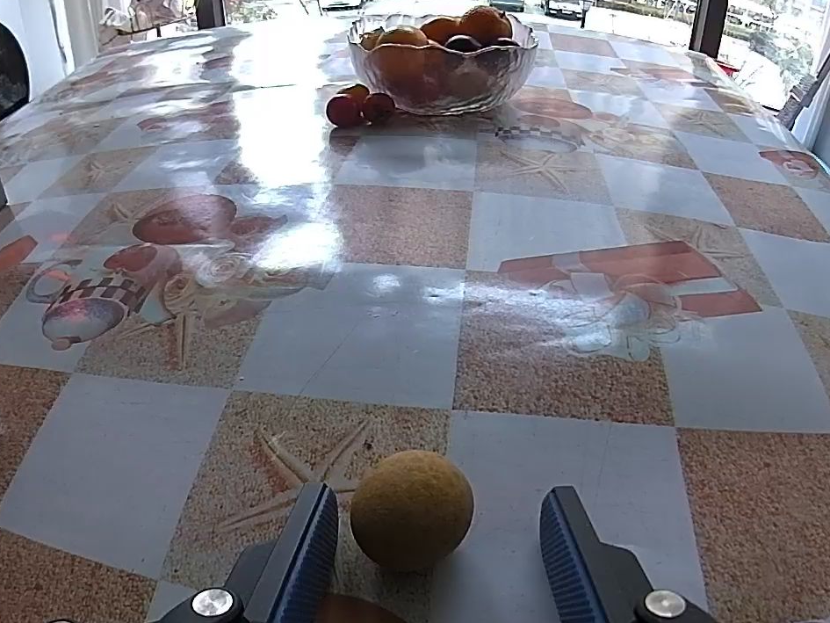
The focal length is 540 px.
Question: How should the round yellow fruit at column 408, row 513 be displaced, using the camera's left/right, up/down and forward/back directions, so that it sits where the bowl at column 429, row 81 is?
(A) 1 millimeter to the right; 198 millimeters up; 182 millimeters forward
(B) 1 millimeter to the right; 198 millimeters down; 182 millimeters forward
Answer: A

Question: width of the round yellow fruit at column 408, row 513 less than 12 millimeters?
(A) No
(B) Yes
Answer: A

